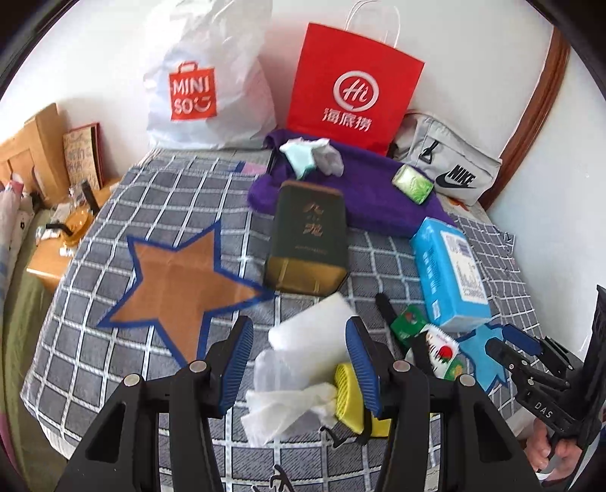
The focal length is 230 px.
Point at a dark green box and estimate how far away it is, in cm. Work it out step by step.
Pixel: (310, 238)
Opposite edges: (271, 233), (348, 247)
Apparent span = sqrt((348 - 271)^2 + (247 - 233)^2) = 78 px
True span ≈ 7.6 cm
Distance from the camera = focal length * true span / apparent span = 230 * 7.6 / 78 = 22.4 cm
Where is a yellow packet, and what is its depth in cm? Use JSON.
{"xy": [346, 397], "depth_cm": 16.7}
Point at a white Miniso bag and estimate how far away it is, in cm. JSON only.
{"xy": [204, 75], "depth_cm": 23.6}
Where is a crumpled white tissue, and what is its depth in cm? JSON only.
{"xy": [288, 407], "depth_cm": 15.3}
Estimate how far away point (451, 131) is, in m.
0.382
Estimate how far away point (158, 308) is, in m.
0.205
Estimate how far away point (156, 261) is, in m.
0.232
